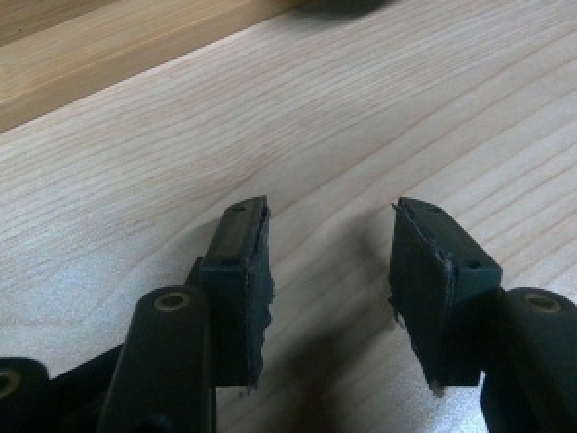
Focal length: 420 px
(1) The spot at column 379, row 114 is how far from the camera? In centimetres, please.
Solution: approx. 12.9 centimetres
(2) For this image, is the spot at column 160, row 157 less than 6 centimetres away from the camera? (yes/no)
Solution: no
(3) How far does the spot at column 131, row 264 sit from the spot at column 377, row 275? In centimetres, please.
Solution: approx. 6.5 centimetres
